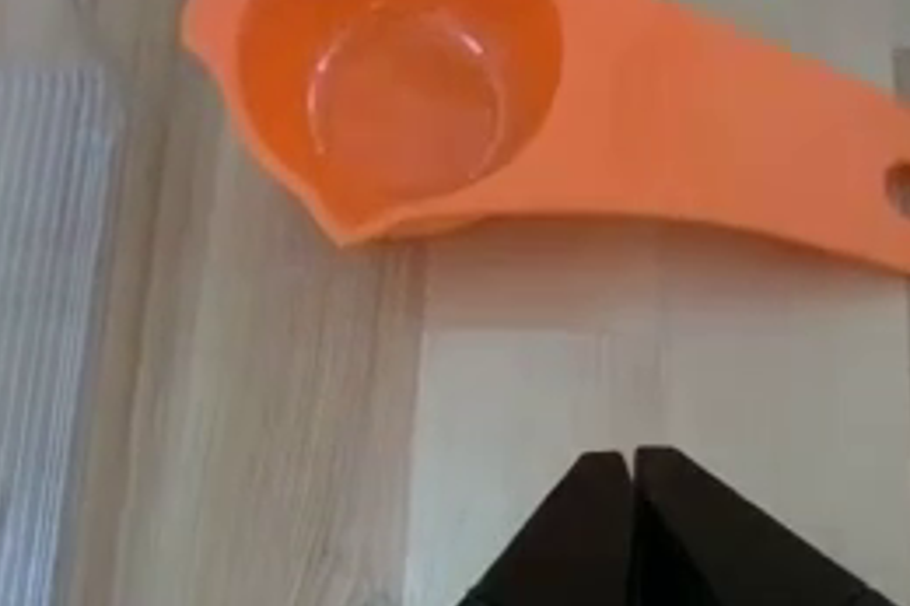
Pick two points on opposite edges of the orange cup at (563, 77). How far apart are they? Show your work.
True size ≈ 11.6 cm
Endpoints: (206, 59), (884, 94)
Size in pixels = √((884 − 206)² + (94 − 59)²) = 679 px
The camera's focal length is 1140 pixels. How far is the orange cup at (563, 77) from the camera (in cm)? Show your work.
Distance from the camera = focal length × true size ÷ size in pixels = 1140 × 11.6 ÷ 679 = 19.5 cm
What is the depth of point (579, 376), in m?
0.201
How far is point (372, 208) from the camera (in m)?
0.197
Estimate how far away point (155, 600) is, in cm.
19.8
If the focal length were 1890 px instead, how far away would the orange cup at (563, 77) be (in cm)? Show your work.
Distance from the camera = focal length × true size ÷ size in pixels = 1890 × 11.6 ÷ 679 = 32.3 cm
